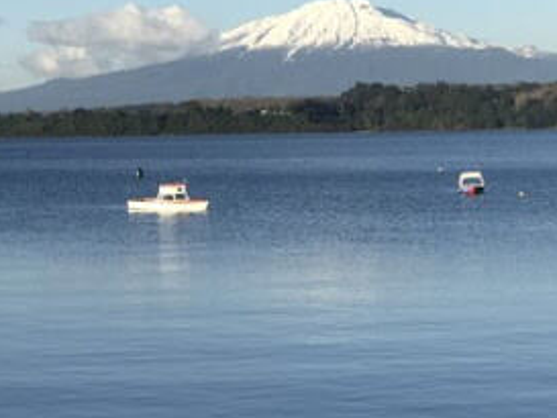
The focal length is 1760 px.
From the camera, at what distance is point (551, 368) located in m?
34.7

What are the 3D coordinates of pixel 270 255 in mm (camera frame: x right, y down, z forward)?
(-316, 1808, 68270)

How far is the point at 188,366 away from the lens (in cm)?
3595

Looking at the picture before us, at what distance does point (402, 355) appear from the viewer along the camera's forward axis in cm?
3693

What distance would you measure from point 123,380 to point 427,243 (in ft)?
137

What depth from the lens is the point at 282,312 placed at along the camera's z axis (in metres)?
46.4

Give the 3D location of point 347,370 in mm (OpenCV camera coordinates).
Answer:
(1361, 3158, 34831)

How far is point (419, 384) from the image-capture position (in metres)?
32.9

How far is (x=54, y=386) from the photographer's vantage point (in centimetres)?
3310

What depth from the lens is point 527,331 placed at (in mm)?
41248

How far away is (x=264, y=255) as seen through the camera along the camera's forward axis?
68458 millimetres

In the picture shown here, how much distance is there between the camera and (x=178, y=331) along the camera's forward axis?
42.4 meters

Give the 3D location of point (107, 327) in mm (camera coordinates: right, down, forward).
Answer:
(-4236, 2920, 43778)
